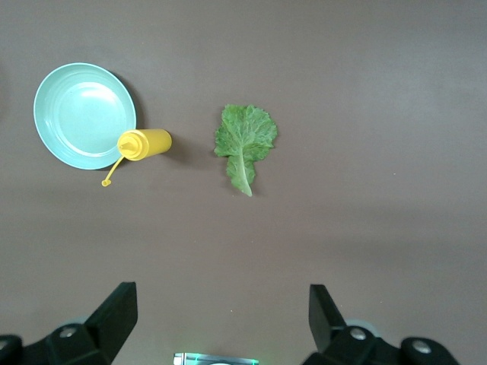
For the leaf, give the up-or-down offset from the gripper's boresight in the wrist image. Report lengths in centimeters. 10.6 centimeters up.
What planar nudge makes the fingers point straight at the yellow bottle in centimeters? 14.5 centimeters left; 8.5 centimeters up.
How much further along its pointing direction must the tool tip go to reach the level of the yellow bottle in centimeters? Roughly 28.4 centimeters.
right shift needed to reach the leaf? Yes.
How far ahead of the fingertips, along the approach axis, is the leaf in centimeters? Roughly 41.1 centimeters.
